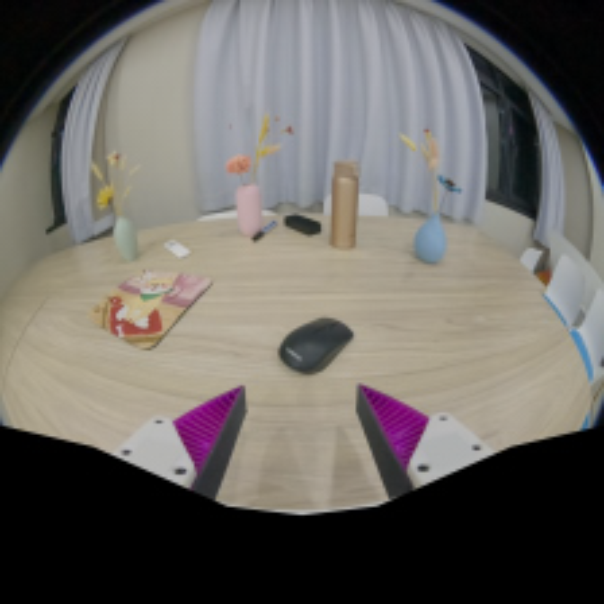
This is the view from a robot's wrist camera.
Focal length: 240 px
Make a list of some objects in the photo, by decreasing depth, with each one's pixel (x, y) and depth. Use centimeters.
- white chair: [368, 206]; 114.5 cm
- black case: [303, 225]; 64.1 cm
- white card: [173, 246]; 58.8 cm
- dried flower: [238, 165]; 51.2 cm
- light green vase: [125, 235]; 49.8 cm
- blue vase: [430, 241]; 48.1 cm
- brown bottle: [346, 173]; 46.3 cm
- colorful mouse pad: [146, 306]; 38.0 cm
- black computer mouse: [314, 346]; 27.8 cm
- white card: [157, 448]; 6.9 cm

